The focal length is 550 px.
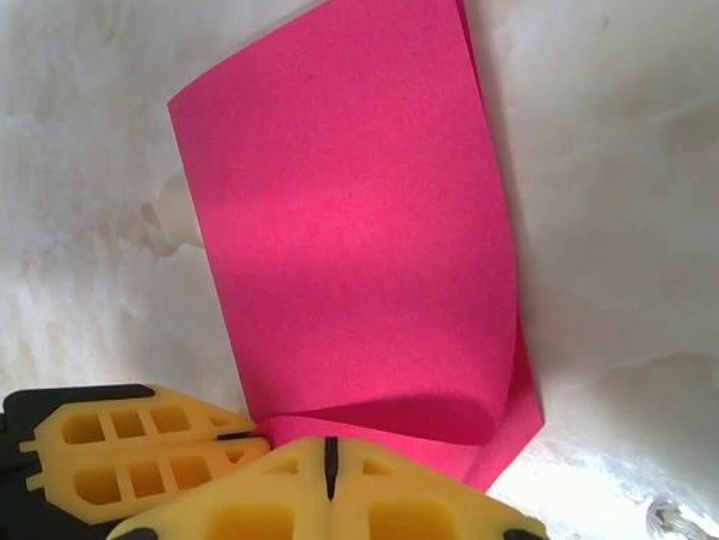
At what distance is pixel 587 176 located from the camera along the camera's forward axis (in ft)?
0.33

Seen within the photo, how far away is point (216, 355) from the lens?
182 millimetres

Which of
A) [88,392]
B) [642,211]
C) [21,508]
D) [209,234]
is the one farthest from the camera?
[209,234]

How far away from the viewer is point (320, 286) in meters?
0.14

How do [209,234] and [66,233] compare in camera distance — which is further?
[66,233]

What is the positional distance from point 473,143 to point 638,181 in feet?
0.10

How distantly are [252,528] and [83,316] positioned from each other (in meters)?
0.21

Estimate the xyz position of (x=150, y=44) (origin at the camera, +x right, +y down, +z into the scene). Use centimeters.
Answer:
(-7.2, -7.8, 18.4)

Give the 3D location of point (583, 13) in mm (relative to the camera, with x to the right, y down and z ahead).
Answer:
(39, -45, 98)

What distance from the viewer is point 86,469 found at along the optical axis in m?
0.13

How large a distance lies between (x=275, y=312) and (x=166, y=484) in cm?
5.3

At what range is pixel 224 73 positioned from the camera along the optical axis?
0.515ft

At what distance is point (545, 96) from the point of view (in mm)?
104

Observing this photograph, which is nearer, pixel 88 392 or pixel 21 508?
pixel 21 508

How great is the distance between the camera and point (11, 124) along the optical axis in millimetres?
275

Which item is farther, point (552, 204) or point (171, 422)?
point (171, 422)

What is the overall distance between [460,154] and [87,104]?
0.572 ft

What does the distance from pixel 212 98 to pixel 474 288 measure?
9.9cm

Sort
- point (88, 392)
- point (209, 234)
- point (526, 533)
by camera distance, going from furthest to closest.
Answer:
1. point (209, 234)
2. point (88, 392)
3. point (526, 533)

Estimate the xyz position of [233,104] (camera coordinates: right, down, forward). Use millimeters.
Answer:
(-36, -48, 156)

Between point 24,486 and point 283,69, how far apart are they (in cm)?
11.8

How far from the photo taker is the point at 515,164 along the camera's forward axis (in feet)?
0.36

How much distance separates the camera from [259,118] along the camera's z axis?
0.15 metres
